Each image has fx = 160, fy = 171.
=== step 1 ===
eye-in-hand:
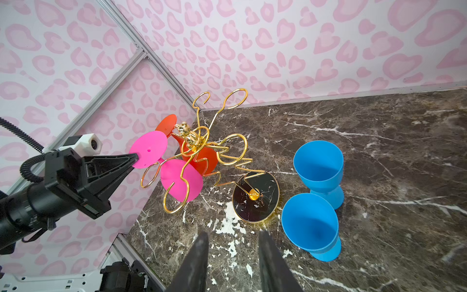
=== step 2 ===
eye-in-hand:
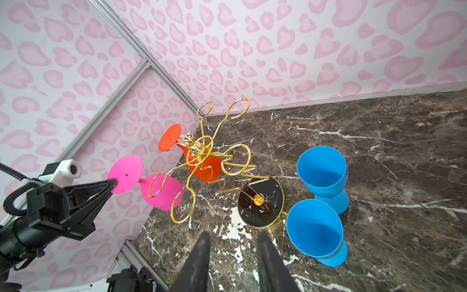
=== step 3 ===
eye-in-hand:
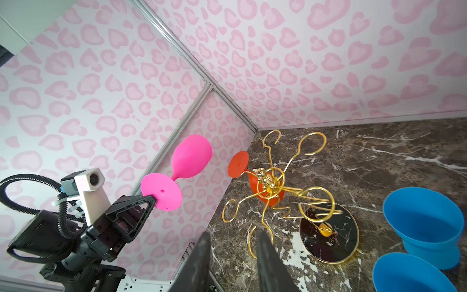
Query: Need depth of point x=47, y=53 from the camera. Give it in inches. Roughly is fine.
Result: 23
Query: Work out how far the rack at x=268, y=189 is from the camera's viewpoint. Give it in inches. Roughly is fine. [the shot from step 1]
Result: 19
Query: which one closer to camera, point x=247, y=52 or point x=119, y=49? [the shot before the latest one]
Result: point x=247, y=52
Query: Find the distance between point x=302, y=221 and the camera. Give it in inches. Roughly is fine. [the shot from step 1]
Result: 13
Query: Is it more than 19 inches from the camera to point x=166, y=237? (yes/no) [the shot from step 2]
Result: yes
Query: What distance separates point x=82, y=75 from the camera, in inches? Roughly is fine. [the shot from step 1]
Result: 25
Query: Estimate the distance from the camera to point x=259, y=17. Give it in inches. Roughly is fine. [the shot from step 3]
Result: 20
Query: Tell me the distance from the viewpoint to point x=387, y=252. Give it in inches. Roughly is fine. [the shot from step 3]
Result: 15
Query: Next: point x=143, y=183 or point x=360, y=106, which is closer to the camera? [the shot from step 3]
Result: point x=143, y=183
